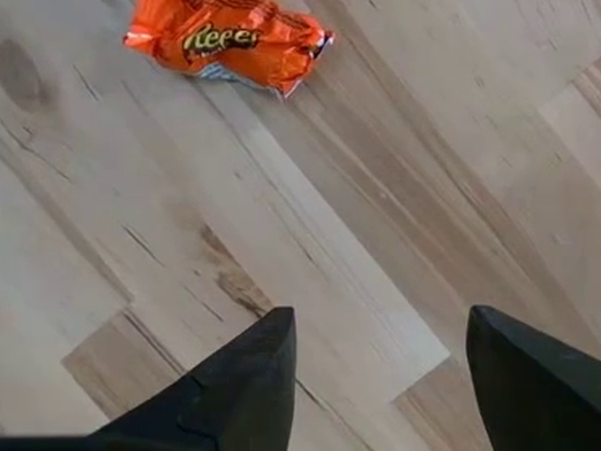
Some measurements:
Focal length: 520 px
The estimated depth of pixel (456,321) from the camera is 20.9 centimeters.
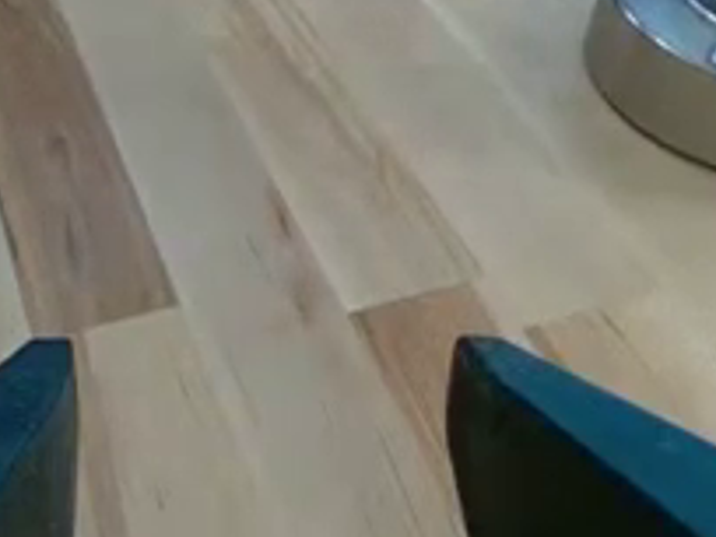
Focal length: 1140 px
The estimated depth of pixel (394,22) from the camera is 43.8 centimeters.
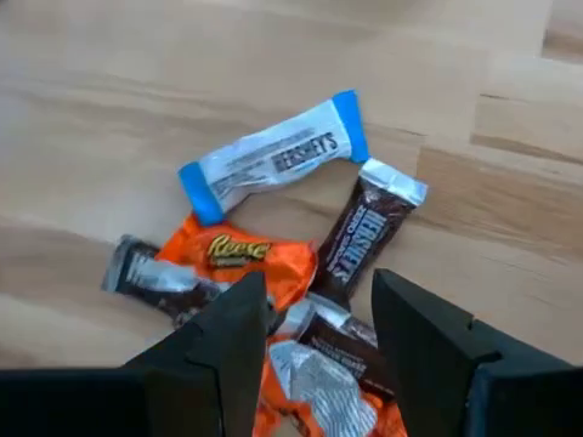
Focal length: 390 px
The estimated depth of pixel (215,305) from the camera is 8.2 centimeters.
